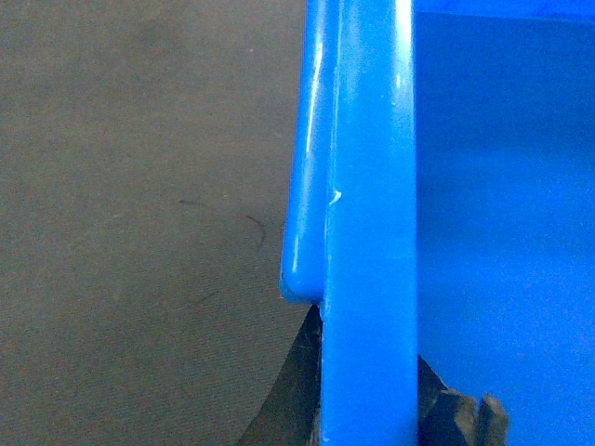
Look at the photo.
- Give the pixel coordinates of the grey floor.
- x=140, y=213
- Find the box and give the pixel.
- x=368, y=232
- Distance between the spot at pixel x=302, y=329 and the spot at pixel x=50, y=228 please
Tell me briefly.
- The distance is about 35.0 cm.
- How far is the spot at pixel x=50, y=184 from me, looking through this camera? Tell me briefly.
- 37.0 cm or so.
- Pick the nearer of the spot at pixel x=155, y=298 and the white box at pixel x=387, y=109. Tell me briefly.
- This image doesn't seem to have a white box in it.
